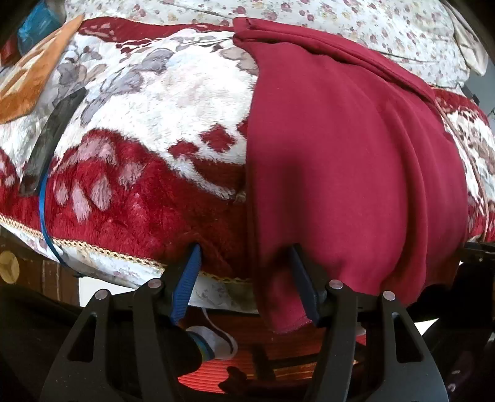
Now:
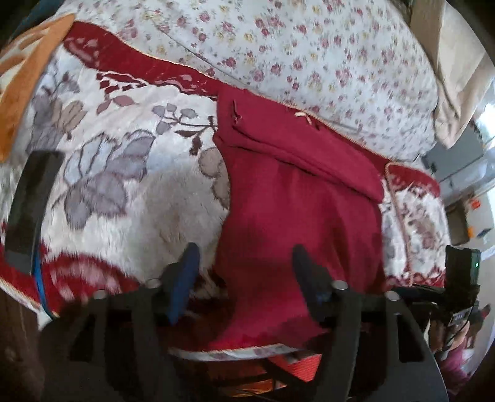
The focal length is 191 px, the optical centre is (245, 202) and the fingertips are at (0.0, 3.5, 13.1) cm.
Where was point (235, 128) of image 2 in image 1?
[253, 27]
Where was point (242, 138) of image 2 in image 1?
[261, 32]
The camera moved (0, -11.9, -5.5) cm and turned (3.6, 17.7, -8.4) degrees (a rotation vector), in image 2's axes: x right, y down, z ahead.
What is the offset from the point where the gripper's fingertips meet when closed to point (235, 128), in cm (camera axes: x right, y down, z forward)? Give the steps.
Same point in image 1: (253, 27)
Lens distortion: too large to triangulate
Depth by eye ≈ 24.0 cm
Right of the camera ≈ -1.2 cm
Down from the camera ≈ -9.9 cm
Offset = (right, down, depth) − fingertips = (-1.2, -9.9, 24.0) − (0.0, 3.5, 13.1) = (-1.2, -13.4, 10.9) cm
Between the fingers? no
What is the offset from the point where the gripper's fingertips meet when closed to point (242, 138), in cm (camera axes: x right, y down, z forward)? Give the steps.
Same point in image 1: (261, 32)
Lens distortion: too large to triangulate
Depth by eye ≈ 24.0 cm
Right of the camera ≈ -0.4 cm
Down from the camera ≈ -8.4 cm
Offset = (right, down, depth) − fingertips = (-0.4, -8.4, 24.0) − (0.0, 3.5, 13.1) = (-0.4, -11.9, 10.9) cm
Between the fingers? no
